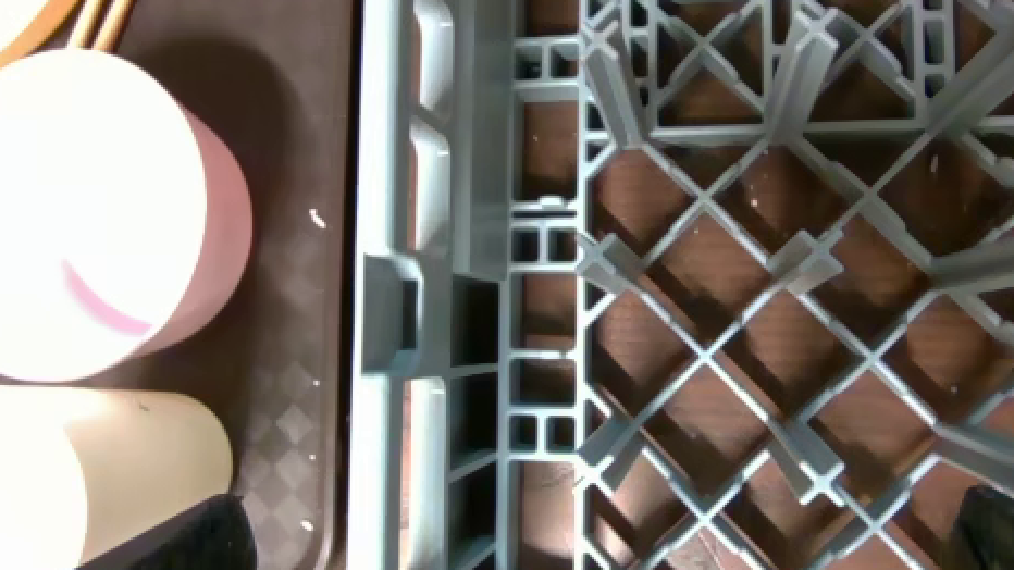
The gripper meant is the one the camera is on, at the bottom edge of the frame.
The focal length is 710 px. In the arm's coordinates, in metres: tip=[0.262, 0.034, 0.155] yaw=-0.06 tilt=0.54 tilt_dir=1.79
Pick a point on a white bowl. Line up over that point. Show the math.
White bowl: pixel (51, 209)
Where the gripper would land: (661, 433)
Offset right in the picture ≈ -0.247 m
Offset up in the picture ≈ 0.084 m
Picture right, in the arm's axes = (cos(yaw), sin(yaw)) = (cos(-0.06), sin(-0.06)) = (0.998, -0.060)
Picture up, in the arm's axes = (-sin(yaw), cos(yaw)) = (0.060, 0.998)
Move = offset right · picture right + offset up · picture up = -0.247 · (0.998, -0.060) + 0.084 · (0.060, 0.998) = (-0.241, 0.099) m
New position = tip + move = (0.262, 0.034) + (-0.241, 0.099) = (0.021, 0.133) m
Length of the move = √((-0.241)² + 0.099²) = 0.261 m
Lined up to begin with (within 0.02 m)? 0.261 ≥ 0.02, so no
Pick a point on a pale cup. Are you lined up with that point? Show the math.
Pale cup: pixel (27, 499)
Where the gripper would land: (661, 433)
Offset right in the picture ≈ -0.180 m
Offset up in the picture ≈ -0.017 m
Picture right, in the arm's axes = (cos(yaw), sin(yaw)) = (cos(-0.06), sin(-0.06)) = (0.998, -0.060)
Picture up, in the arm's axes = (-sin(yaw), cos(yaw)) = (0.060, 0.998)
Move = offset right · picture right + offset up · picture up = -0.180 · (0.998, -0.060) + (-0.017) · (0.060, 0.998) = (-0.181, -0.006) m
New position = tip + move = (0.262, 0.034) + (-0.181, -0.006) = (0.081, 0.028) m
Length of the move = √((-0.181)² + (-0.006)²) = 0.181 m
Lined up (within 0.02 m)? 0.181 ≥ 0.02, so no
